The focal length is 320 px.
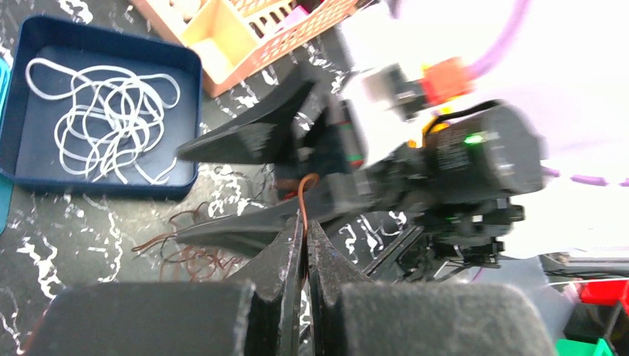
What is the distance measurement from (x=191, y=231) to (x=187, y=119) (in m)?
0.277

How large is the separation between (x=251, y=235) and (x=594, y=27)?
62.4 centimetres

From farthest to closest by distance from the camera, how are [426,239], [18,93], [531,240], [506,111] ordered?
1. [426,239]
2. [531,240]
3. [18,93]
4. [506,111]

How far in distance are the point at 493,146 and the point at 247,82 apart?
39.4 centimetres

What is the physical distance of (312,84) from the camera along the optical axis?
0.207 metres

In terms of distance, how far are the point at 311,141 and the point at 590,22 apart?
21.76 inches

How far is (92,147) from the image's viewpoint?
0.377 m

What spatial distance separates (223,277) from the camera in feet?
1.354

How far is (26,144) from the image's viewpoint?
35.0 centimetres

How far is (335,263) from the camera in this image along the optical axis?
87mm

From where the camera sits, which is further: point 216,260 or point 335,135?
point 216,260

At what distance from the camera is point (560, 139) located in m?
0.601

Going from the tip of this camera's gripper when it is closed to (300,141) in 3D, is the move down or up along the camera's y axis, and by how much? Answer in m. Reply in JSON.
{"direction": "up", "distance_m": 0.048}

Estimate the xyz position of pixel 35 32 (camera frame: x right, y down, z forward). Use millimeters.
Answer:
(-301, -164, 349)

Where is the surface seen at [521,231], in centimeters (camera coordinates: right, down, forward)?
(26.9, 6.3, 40.1)

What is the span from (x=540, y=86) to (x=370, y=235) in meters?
0.421

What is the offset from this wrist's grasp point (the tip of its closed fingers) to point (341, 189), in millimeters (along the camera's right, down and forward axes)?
(19, -13, 17)

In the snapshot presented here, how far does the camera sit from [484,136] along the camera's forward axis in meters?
0.181

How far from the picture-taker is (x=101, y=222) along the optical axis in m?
0.368

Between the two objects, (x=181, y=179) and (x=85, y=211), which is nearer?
(x=85, y=211)

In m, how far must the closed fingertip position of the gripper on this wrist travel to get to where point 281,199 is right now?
0.113

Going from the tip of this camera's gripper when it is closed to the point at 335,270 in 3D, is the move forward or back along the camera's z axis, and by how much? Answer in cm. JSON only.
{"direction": "back", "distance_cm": 6.8}

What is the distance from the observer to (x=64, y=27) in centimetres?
35.6

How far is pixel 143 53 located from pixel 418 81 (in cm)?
38.8

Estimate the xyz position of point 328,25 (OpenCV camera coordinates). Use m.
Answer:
(0.035, -0.281, 0.577)

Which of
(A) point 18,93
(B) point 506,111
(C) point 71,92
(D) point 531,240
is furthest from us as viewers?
(D) point 531,240

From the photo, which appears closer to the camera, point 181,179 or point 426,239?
point 181,179
